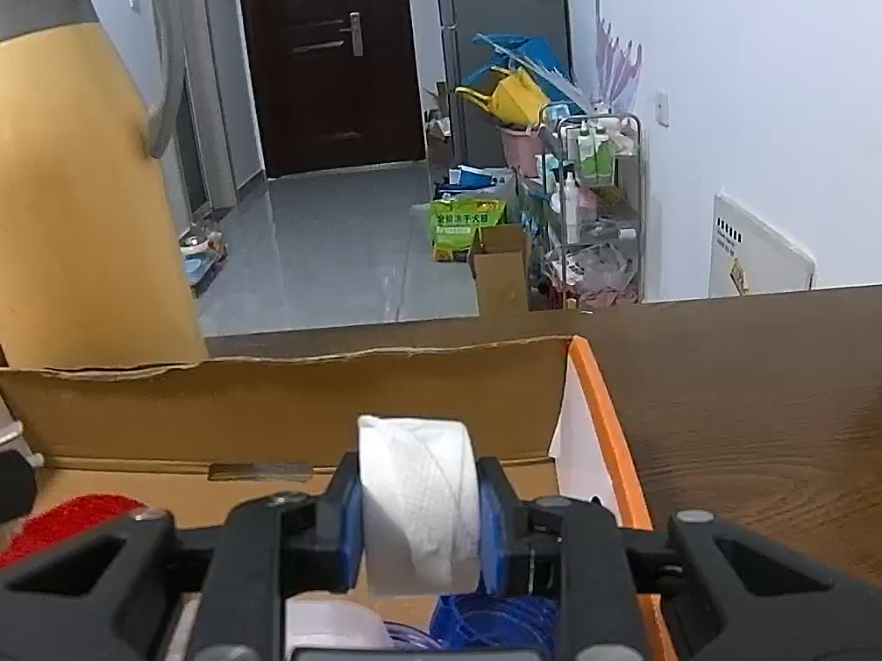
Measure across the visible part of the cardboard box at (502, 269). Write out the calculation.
Actual size ~ 17.0 cm
Edge pixels: (472, 273), (527, 266)
Size in the image = sqrt((527 - 472)**2 + (273 - 266)**2) = 55 px
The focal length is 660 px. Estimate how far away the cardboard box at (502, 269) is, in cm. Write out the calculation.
Depth = focal length * actual size / size in the image = 660 * 17.0 / 55 = 204.0 cm
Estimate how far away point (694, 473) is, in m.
0.292
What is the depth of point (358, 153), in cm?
440.2
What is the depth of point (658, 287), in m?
1.806
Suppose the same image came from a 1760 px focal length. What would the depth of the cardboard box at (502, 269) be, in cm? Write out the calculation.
Depth = focal length * actual size / size in the image = 1760 * 17.0 / 55 = 544.0 cm
